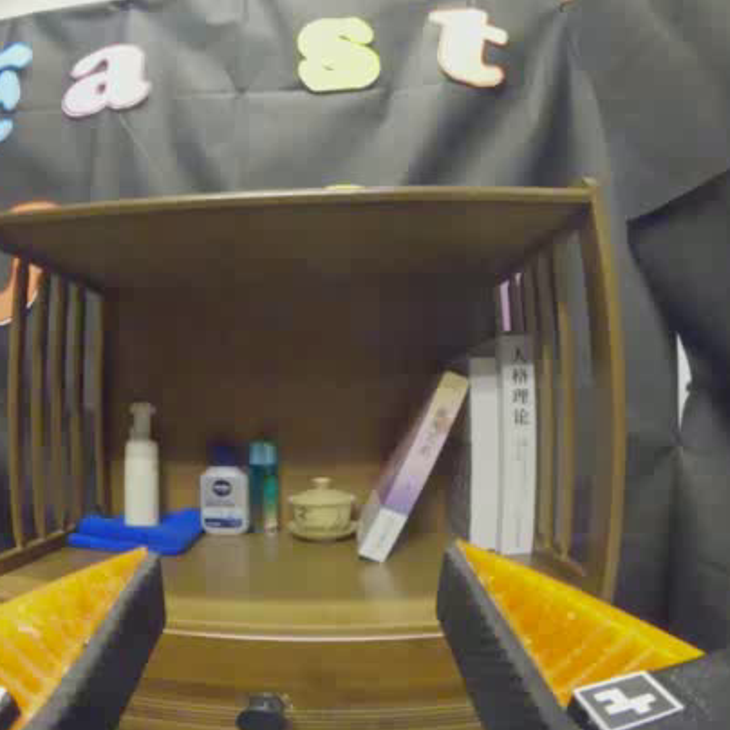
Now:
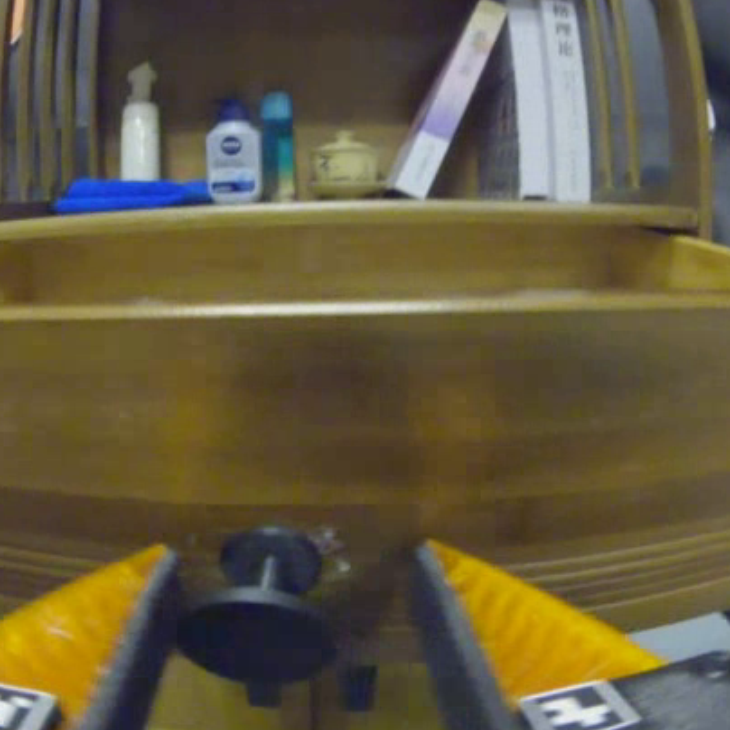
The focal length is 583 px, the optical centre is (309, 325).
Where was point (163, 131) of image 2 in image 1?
[162, 466]
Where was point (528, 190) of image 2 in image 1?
[478, 545]
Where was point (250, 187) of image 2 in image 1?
[238, 523]
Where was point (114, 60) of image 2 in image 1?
[119, 377]
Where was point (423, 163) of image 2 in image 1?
[384, 534]
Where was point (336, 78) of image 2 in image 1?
[318, 415]
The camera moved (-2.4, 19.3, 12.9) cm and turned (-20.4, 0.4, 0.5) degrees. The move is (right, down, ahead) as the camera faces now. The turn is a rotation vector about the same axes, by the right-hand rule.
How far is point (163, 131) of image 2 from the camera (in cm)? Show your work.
Match in image 1: (162, 466)
Lens distortion: too large to triangulate
Depth by eye ≈ 64.9 cm
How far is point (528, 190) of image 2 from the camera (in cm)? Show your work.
Match in image 1: (478, 545)
Lens distortion: too large to triangulate
Depth by eye ≈ 47.9 cm
